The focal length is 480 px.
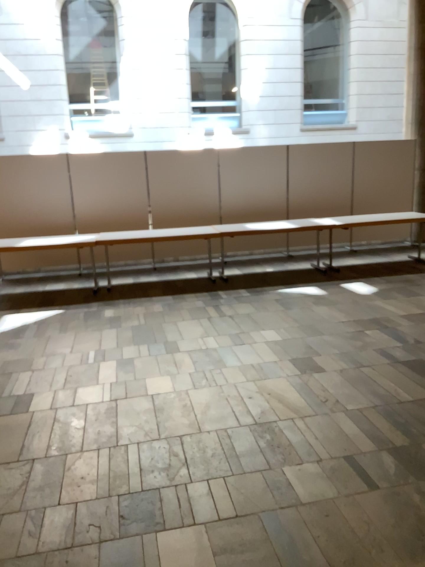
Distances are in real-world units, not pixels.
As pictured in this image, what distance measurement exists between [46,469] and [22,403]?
0.92 metres

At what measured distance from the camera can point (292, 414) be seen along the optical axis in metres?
3.05

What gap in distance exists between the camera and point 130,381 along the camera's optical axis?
366cm

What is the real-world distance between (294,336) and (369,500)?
7.36 ft

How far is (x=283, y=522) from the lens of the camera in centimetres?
212

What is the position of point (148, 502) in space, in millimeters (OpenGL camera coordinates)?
(-305, -1087, -2293)

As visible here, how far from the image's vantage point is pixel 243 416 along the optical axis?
10.0ft

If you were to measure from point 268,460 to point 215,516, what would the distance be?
0.50m

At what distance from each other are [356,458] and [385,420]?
47 centimetres

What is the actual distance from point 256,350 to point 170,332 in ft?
3.24

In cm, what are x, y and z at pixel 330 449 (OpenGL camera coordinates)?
(66, -96, -265)

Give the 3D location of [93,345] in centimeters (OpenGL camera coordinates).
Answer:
(-111, -64, -446)

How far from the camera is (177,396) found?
3371 mm

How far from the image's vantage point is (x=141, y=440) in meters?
2.82

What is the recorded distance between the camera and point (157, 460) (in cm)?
262

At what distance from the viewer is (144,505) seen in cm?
228

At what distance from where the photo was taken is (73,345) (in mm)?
4477

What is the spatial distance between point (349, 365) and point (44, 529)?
248cm
